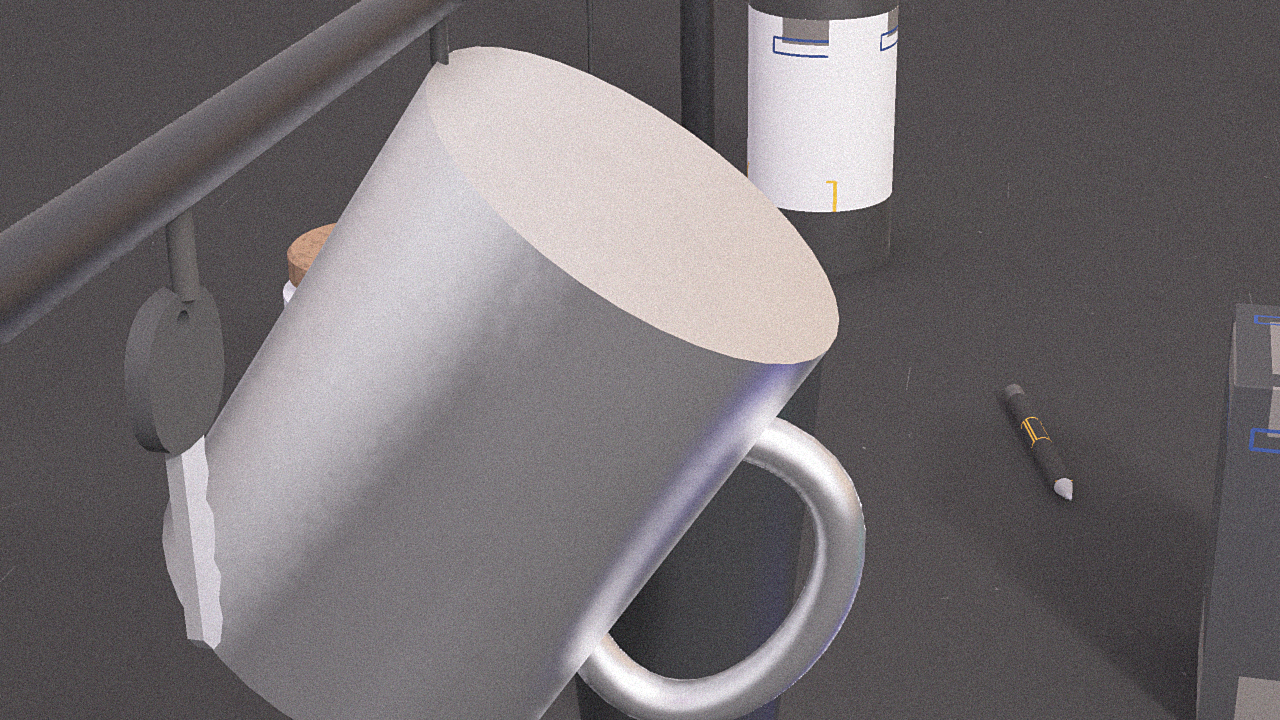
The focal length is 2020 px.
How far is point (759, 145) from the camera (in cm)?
120.4
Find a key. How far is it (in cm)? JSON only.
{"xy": [176, 427], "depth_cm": 27.3}
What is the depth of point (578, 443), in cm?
34.7
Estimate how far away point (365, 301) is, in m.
0.354
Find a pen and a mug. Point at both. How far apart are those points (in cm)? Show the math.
Pen: at (1039, 441), depth ≈ 97.3 cm
Mug: at (518, 414), depth ≈ 34.4 cm
Gap across the image ≈ 21.5 cm
Depth gap = 97.3 − 34.4 = 62.9 cm
Distance = √(gap across the image² + depth gap²) = √(21.5² + 62.9²) = 66.5 cm
